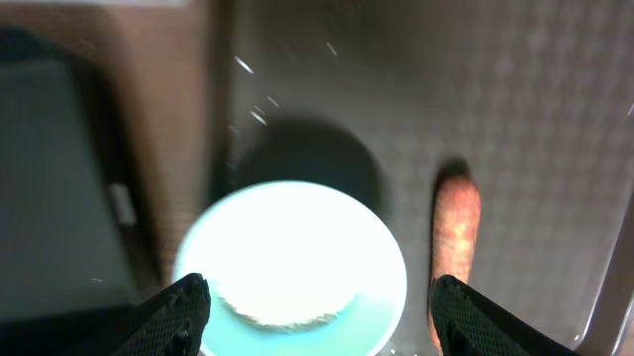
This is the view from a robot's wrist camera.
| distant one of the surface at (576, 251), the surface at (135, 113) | The surface at (576, 251) |
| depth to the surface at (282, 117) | 194 mm |
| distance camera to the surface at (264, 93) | 190 mm |
